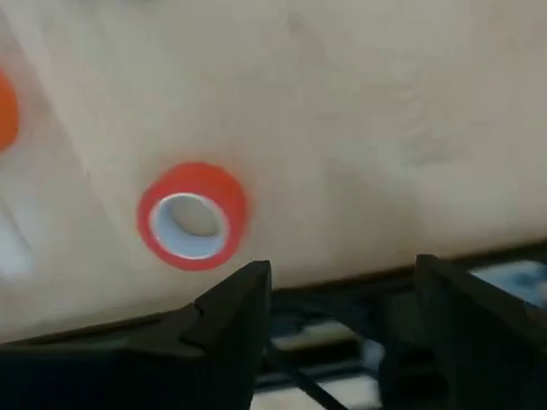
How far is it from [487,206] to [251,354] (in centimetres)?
19.0

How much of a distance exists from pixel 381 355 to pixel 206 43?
0.204m

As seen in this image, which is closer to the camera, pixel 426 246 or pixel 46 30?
pixel 46 30

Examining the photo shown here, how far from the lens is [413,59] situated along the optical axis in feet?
0.606

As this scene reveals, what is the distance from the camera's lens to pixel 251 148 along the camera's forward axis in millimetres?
213

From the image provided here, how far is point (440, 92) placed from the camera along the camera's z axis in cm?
18.9

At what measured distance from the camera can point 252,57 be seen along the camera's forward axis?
0.634 feet

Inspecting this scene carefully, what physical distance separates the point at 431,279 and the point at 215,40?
16.2 centimetres

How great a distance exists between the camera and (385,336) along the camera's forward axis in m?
0.217

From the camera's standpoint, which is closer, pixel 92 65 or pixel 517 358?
pixel 517 358

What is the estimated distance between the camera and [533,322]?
0.060 m

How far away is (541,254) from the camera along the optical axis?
0.670 feet

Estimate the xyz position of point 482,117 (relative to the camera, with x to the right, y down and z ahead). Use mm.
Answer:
(116, -48, 192)

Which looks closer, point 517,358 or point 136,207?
point 517,358

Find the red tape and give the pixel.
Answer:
[193,214]

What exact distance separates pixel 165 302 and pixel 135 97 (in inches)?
5.48

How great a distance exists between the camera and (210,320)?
0.066m

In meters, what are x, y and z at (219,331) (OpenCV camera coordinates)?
(-0.009, 0.021, 0.063)
